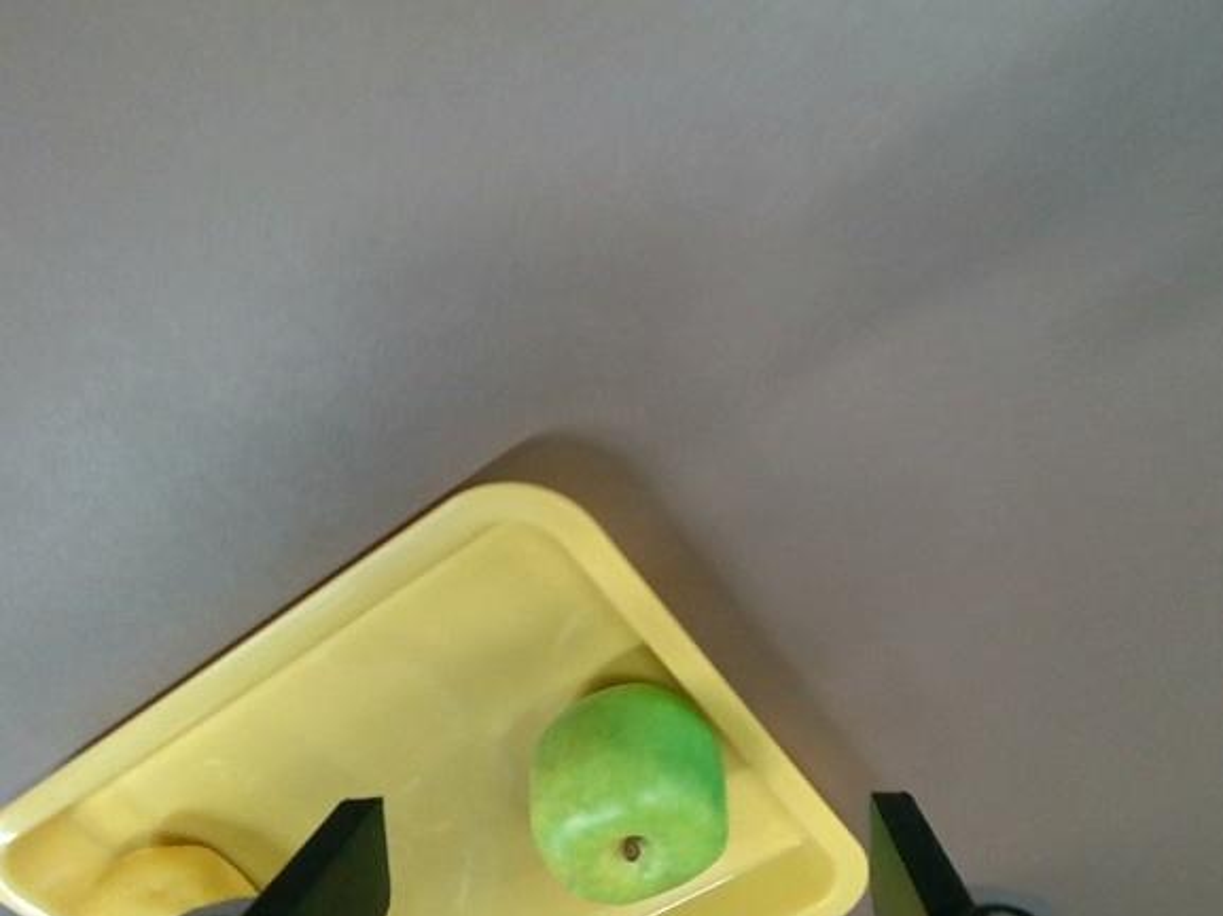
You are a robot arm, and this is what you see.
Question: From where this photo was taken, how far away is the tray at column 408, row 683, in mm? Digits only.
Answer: 352

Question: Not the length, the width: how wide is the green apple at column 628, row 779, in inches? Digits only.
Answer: 3.0

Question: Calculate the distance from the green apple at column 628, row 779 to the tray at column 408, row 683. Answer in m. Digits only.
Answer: 0.112

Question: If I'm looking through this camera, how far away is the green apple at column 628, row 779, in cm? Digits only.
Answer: 30.5

